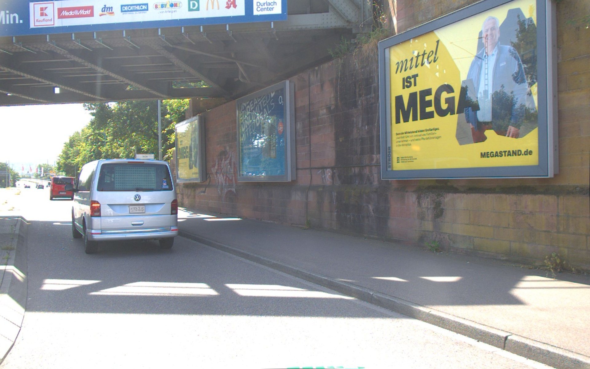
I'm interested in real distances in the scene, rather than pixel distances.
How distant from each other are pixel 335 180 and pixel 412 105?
3394mm

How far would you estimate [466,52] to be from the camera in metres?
8.62

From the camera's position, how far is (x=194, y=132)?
869 inches

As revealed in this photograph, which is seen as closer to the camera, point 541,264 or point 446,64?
point 541,264

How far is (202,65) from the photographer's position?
1746cm

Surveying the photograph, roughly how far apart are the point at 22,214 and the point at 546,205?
23.9 m

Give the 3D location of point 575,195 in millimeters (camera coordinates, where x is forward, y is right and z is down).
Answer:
(7217, 4003, 198)

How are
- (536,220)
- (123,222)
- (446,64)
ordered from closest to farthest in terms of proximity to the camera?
(536,220) → (446,64) → (123,222)

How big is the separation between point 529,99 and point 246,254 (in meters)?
5.75

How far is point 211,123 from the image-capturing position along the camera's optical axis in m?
20.4

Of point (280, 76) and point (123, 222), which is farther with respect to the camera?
point (280, 76)

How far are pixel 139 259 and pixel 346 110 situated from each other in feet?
19.2

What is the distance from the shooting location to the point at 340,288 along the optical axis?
7.02m

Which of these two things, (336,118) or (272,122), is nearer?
(336,118)

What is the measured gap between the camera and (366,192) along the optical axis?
11.5 metres

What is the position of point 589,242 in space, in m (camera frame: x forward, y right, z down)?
(7.04, 4.11, 0.82)

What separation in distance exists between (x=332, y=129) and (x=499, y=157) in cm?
526

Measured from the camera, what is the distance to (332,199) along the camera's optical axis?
1267 centimetres

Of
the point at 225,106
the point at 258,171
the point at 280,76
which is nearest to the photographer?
the point at 258,171

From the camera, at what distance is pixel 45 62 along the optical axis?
54.7ft

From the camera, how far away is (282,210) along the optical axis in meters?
15.0

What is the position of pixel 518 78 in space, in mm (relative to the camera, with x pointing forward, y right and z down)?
(7696, 3392, -1523)

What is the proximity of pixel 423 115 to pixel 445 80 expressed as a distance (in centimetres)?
77
